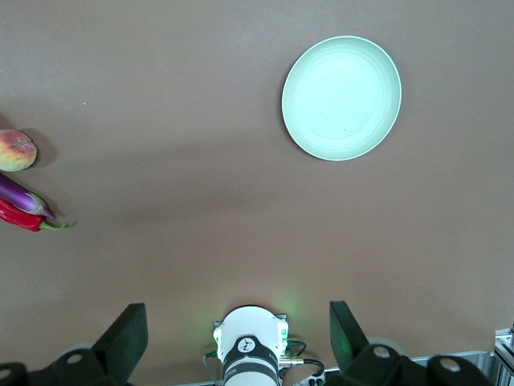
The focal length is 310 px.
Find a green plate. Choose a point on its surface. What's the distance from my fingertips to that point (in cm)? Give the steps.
Where the fingertips would meet: pixel (238, 307), depth: about 16.4 cm
Green plate: pixel (340, 96), depth: about 58.6 cm
Forward = object depth - fingertip depth = 58.6 - 16.4 = 42.2 cm
Right of the fingertips: about 16.6 cm
Down from the fingertips: about -24.4 cm
Distance = sqrt(forward^2 + right^2 + down^2) = sqrt(42.2^2 + 16.6^2 + (-24.4)^2) = 51.5 cm
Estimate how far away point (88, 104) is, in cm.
59.2
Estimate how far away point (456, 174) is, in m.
0.646
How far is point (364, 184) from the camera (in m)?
0.652
